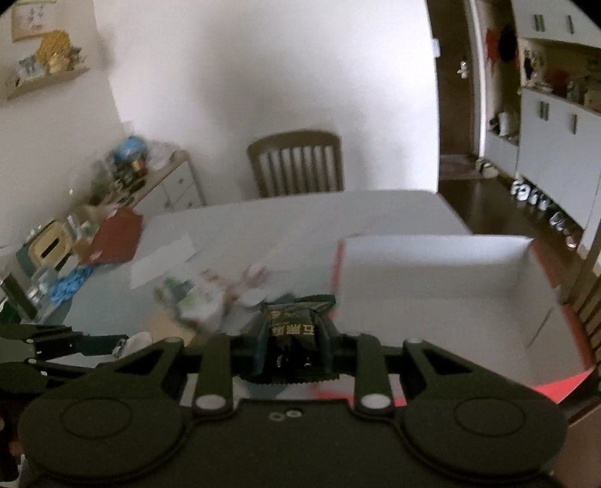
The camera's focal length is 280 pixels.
Compare the depth of point column 464, row 180 and point column 433, row 304; which is closer to the camera?
=> Point column 433, row 304, by the look of it.
From where the camera sits, does point column 89, row 331 lie nearer than point column 177, row 160?
=> Yes
Depth estimate for point column 222, row 273, please.
=> Approximately 1.7 ft.
Work out how far point column 464, row 180 is from point column 177, row 160.
=> Estimated: 7.8 ft.
Tell me the distance from the viewpoint to point column 514, row 179.
=> I'd estimate 6.3 ft.
Any idea how far point column 89, row 331 is from point column 492, row 57?
=> I get 11.2 ft.
Looking at this photo, what's the depth of point column 492, row 57?
=> Its depth is about 5.5 ft.
Give the 3D distance separating point column 514, row 179 and point column 433, row 304.
=> 8.3 ft
